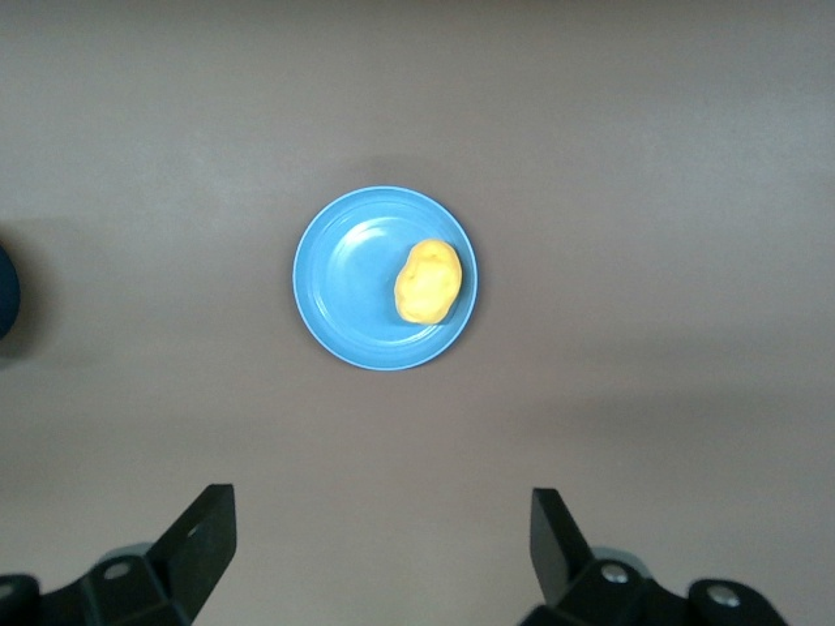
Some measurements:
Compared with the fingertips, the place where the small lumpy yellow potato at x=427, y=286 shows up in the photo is higher.
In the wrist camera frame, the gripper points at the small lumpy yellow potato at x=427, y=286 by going up.
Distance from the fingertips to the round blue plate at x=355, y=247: 42 centimetres.
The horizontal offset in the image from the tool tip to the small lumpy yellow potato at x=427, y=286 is 2 centimetres to the right.
